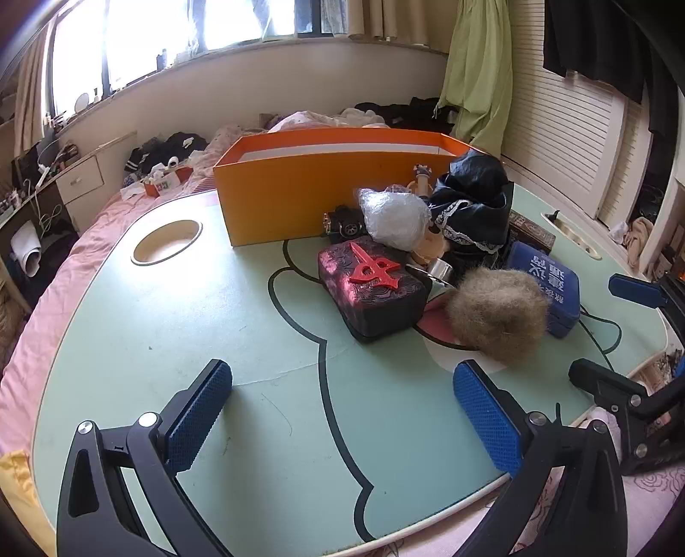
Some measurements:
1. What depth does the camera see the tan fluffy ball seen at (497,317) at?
I'd estimate 105 mm.
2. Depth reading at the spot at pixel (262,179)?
Depth: 161 mm.
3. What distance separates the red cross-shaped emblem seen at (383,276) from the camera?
Somewhere near 125 mm.
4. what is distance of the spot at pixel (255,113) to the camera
Around 1103 mm.
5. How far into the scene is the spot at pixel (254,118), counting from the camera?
It's 1119 mm away.
